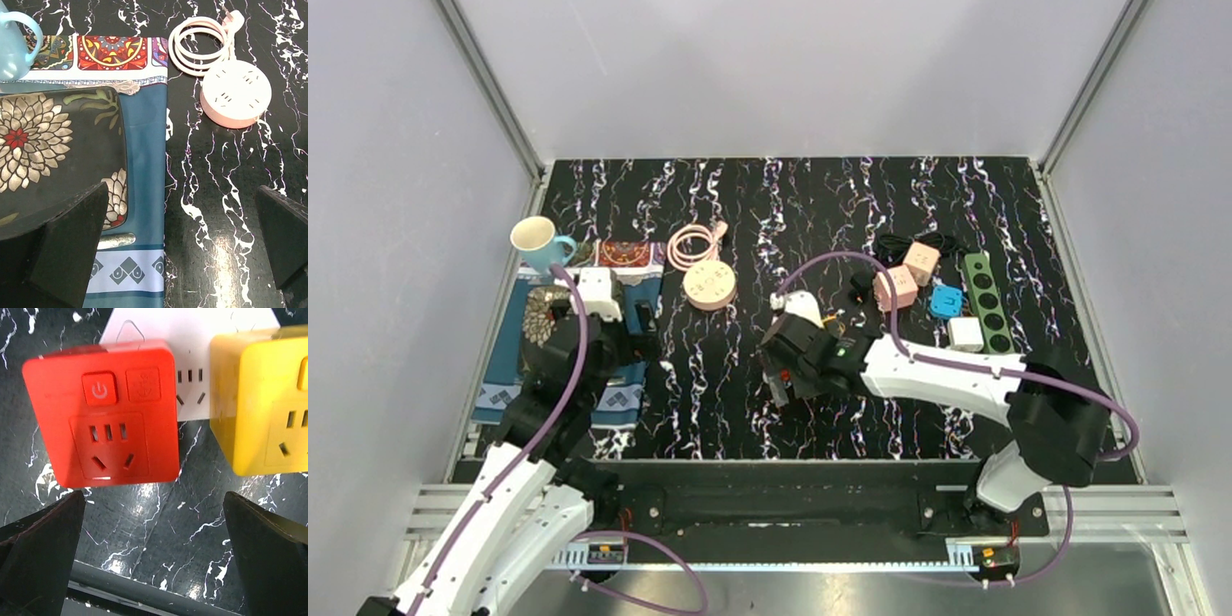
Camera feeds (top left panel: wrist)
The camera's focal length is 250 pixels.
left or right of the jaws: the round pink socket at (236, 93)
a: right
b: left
a
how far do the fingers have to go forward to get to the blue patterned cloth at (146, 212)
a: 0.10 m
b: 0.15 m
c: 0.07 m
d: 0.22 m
c
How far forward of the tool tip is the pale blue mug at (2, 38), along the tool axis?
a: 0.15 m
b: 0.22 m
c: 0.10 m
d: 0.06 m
b
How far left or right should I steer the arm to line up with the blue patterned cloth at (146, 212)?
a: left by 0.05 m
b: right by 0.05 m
a
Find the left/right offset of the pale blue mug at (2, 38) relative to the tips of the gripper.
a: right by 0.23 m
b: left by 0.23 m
b
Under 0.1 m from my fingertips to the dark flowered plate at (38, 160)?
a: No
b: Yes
a
